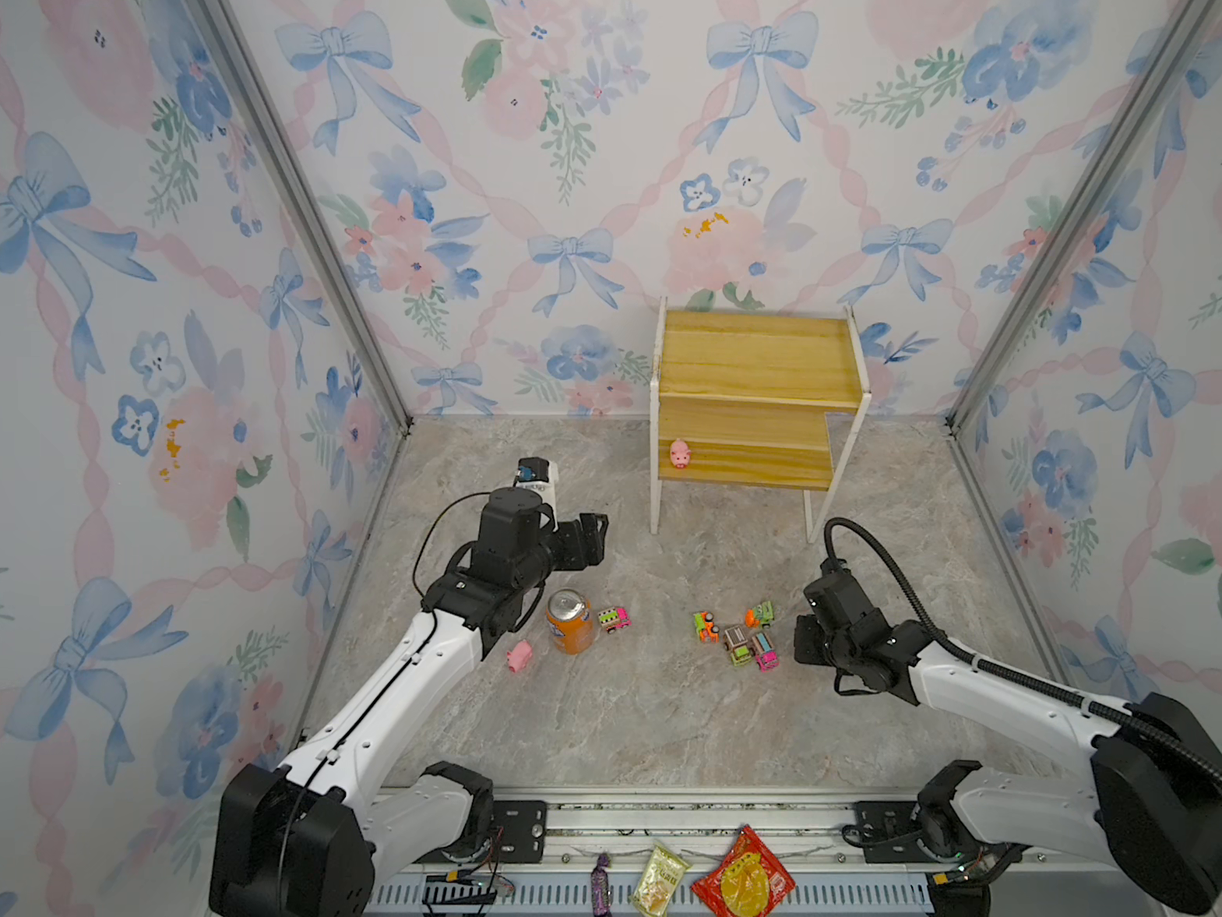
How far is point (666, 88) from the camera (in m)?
0.81
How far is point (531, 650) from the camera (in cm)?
90.7
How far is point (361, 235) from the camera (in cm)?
95.0
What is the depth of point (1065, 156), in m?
0.86
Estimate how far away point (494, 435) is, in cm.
121.3
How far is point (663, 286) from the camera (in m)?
1.03
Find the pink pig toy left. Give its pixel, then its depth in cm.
(522, 653), 90.1 cm
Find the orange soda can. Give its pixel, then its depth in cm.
(568, 620), 83.6 cm
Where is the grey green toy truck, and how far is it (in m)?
(739, 646), 0.888 m
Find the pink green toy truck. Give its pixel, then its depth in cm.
(612, 618), 91.7 cm
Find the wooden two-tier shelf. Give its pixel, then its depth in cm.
(776, 400), 79.7 cm
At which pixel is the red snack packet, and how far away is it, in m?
(746, 868), 0.717 m
